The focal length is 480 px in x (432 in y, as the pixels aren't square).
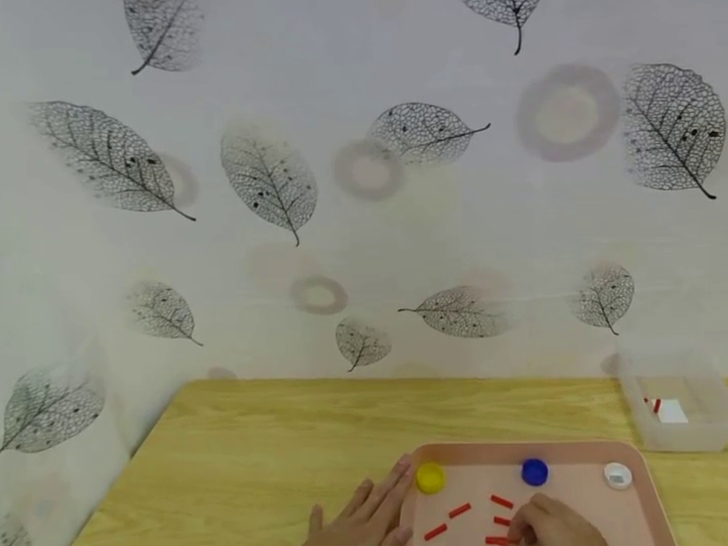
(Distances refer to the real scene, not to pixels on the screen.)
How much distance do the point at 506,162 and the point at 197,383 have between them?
58.6 cm

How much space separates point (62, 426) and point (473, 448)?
0.468 metres

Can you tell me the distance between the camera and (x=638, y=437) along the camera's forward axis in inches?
21.99

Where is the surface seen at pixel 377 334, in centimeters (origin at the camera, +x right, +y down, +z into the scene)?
(2.0, 9.3, 66.5)

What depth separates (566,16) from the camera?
37.2 centimetres

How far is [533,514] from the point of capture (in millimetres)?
446

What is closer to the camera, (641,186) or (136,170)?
(641,186)

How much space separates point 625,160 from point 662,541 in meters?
0.426

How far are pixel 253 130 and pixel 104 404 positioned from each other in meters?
0.426

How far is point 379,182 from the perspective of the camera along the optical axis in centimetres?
50.4

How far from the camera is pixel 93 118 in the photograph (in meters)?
0.533

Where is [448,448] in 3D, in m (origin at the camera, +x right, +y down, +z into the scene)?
(0.102, 0.233, 0.576)

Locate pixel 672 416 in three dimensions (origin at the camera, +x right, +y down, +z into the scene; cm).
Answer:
(39.5, 20.7, 56.6)

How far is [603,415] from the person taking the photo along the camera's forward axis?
0.600 meters

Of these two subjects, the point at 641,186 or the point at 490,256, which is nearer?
the point at 641,186

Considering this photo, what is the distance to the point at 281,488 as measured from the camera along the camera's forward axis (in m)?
0.606

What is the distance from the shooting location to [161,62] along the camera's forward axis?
0.473 meters

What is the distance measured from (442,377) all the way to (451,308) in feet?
0.519

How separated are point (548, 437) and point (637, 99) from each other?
0.454m

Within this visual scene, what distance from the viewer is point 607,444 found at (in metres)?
0.519
